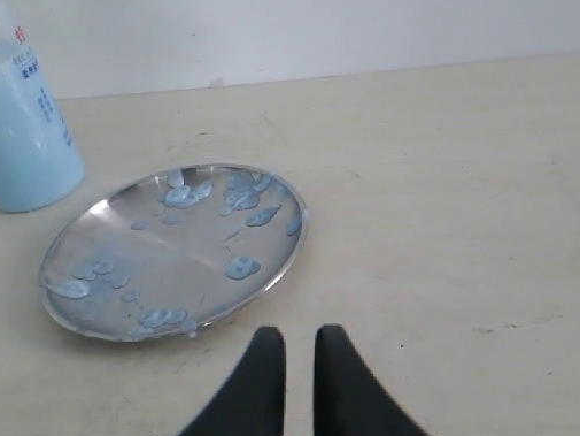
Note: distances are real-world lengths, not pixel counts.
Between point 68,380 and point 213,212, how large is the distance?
17.2 cm

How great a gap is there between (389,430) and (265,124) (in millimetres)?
528

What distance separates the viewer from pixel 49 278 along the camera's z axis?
41.5 cm

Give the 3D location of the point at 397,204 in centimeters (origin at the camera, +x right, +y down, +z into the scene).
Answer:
(8.5, -1.1, 44.2)

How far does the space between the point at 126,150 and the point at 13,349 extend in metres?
0.26

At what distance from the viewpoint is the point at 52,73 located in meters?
0.71

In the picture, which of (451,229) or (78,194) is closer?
(451,229)

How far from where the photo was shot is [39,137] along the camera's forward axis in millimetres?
491

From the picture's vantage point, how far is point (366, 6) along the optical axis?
0.60 m

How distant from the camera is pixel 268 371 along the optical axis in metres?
0.10

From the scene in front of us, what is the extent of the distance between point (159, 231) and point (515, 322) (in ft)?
0.90

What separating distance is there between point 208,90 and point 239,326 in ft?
1.30

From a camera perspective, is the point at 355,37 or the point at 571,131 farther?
the point at 355,37

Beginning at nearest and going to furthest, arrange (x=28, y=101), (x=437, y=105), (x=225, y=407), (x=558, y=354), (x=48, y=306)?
(x=225, y=407) < (x=558, y=354) < (x=48, y=306) < (x=28, y=101) < (x=437, y=105)

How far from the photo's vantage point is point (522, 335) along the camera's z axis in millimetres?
323

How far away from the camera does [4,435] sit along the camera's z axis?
32.8cm

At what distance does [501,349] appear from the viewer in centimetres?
31.8

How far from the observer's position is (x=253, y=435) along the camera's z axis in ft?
0.25

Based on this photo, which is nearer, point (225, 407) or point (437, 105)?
point (225, 407)

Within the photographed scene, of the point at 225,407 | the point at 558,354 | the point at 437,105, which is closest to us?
the point at 225,407

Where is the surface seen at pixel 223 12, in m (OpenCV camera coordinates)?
(-0.074, -0.228, 0.629)

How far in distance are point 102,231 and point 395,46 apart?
37.4cm

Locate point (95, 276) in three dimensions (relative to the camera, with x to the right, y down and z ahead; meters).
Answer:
(-0.143, 0.043, 0.425)
